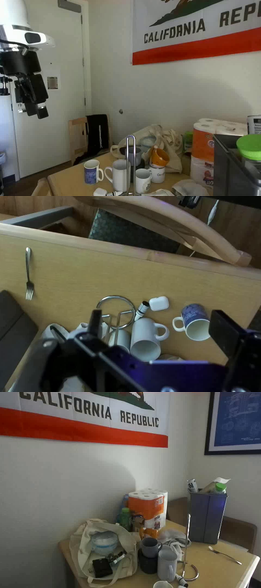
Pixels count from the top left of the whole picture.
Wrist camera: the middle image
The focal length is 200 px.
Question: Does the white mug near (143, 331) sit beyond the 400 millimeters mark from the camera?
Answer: Yes

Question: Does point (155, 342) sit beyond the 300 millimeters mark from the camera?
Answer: Yes

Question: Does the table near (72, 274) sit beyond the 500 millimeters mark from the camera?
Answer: Yes

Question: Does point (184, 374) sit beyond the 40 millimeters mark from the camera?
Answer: Yes

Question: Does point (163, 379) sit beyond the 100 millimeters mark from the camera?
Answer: No

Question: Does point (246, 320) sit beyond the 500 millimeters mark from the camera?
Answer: Yes

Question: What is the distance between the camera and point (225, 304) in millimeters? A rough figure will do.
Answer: 657 millimeters

